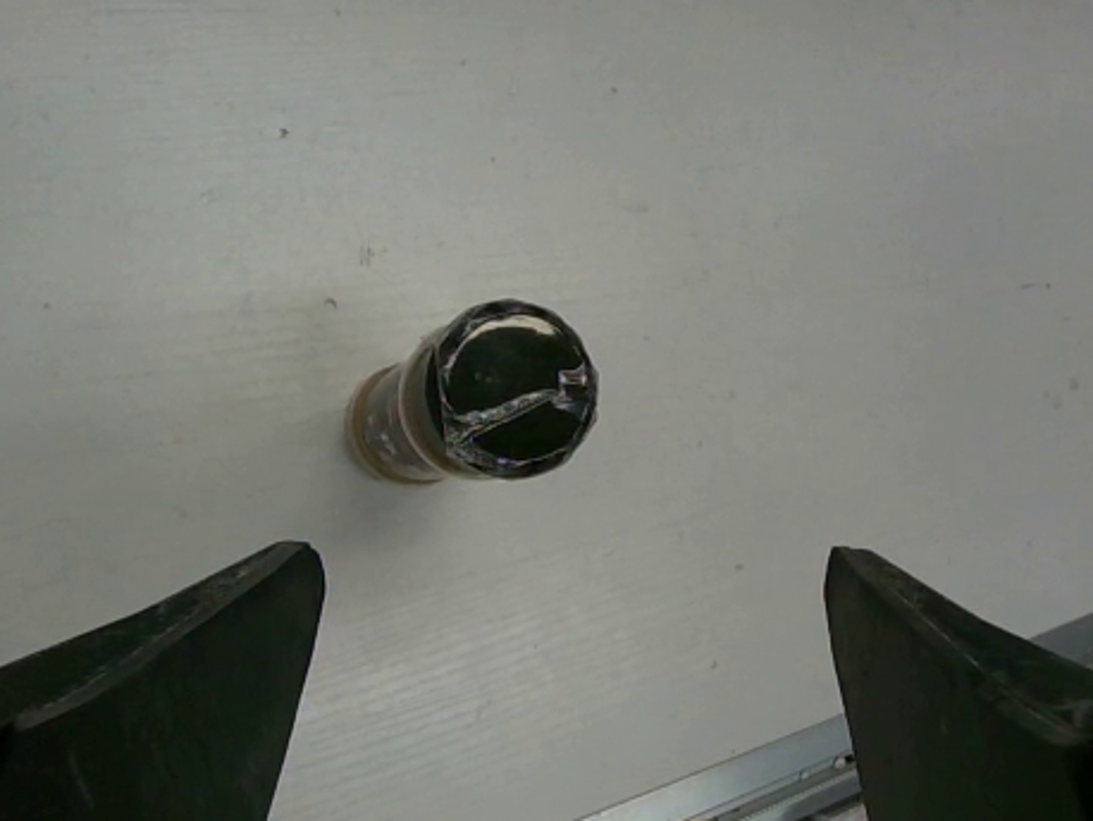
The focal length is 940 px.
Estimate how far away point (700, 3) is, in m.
0.36
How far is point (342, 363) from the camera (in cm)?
30.0
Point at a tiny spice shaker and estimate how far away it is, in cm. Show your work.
Location: (495, 392)
Endpoints: (468, 312), (473, 479)
Apparent span = √((473 − 468)² + (479 − 312)²) = 167 px
Actual span ≈ 3.8 cm
Depth = focal length × actual span ÷ apparent span = 940 × 3.8 ÷ 167 = 21.4 cm
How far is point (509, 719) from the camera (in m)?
0.32
